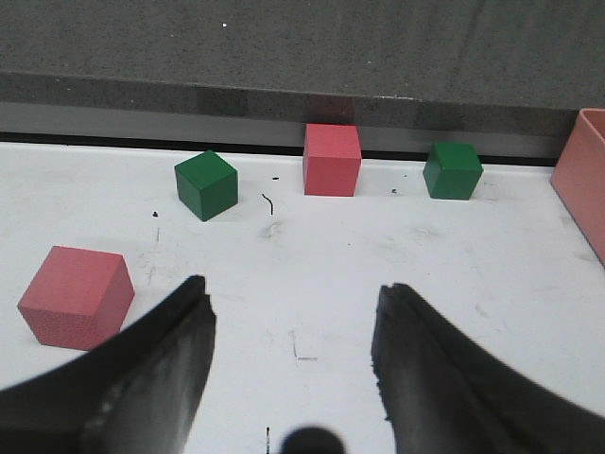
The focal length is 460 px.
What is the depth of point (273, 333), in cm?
41.6
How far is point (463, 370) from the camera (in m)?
0.079
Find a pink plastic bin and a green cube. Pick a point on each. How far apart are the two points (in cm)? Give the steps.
Pink plastic bin: pixel (579, 175), depth ~ 54.0 cm
Green cube: pixel (206, 180), depth ~ 47.8 cm
Offset in the image plane ~ 41.8 cm
Depth offset = 54.0 - 47.8 = 6.2 cm
Straight-line distance = sqrt(offset in the image plane**2 + depth offset**2) = sqrt(41.8**2 + 6.2**2) = 42.3 cm
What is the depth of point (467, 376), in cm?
7.6
